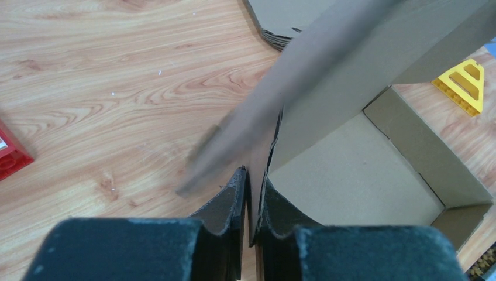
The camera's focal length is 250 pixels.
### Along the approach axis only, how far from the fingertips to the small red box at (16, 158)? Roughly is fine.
About 6 cm.

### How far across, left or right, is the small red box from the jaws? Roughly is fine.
Left by 23 cm.

